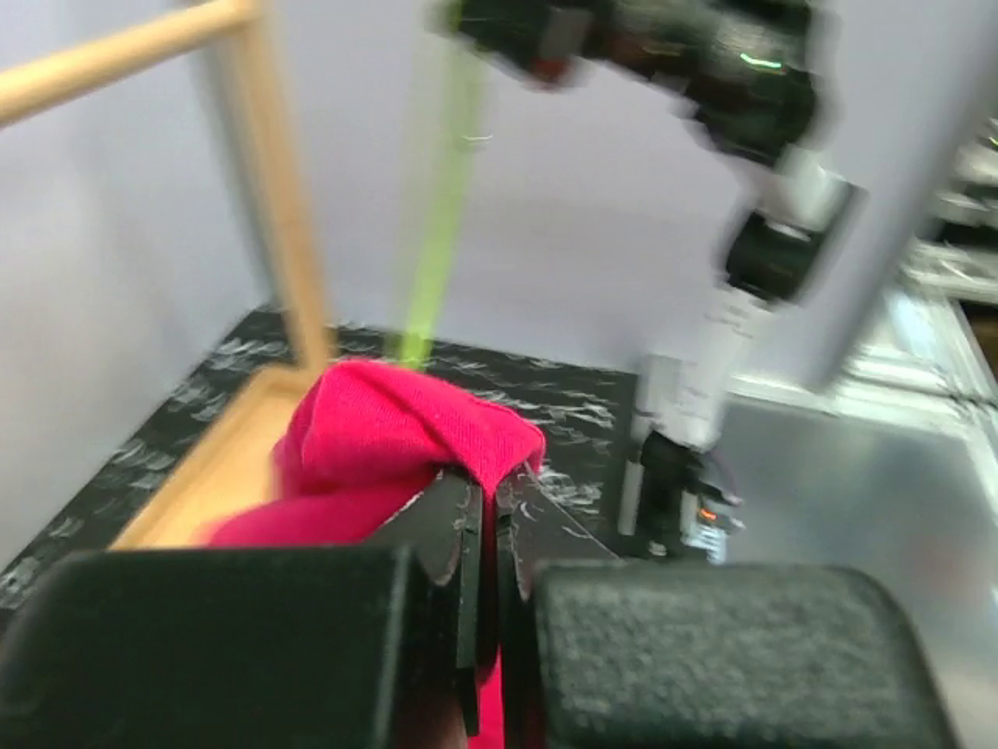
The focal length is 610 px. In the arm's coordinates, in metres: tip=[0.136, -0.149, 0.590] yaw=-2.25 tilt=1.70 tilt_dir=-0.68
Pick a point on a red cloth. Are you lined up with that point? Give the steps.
Red cloth: pixel (376, 428)
Where the gripper would land if lowered straight down: below the picture
Gap right in the picture ≈ -0.026 m
Gap up in the picture ≈ -0.007 m (measured in the arm's xy plane; from this camera angle, the point appears above the landing spot)
Picture right, in the arm's axes = (cos(yaw), sin(yaw)) = (cos(-2.25), sin(-2.25)) = (-0.628, -0.778)
Picture up, in the arm's axes = (-sin(yaw), cos(yaw)) = (0.778, -0.628)
Move = gap right × picture right + gap up × picture up = -0.026 × (-0.628, -0.778) + (-0.007) × (0.778, -0.628) = (0.011, 0.025) m
New position = tip + move = (0.136, -0.149) + (0.011, 0.025) = (0.147, -0.124) m
Distance to move = √(0.011² + 0.025²) = 0.027 m
Lined up (within 0.02 m)? 0.027 ≥ 0.02, so no
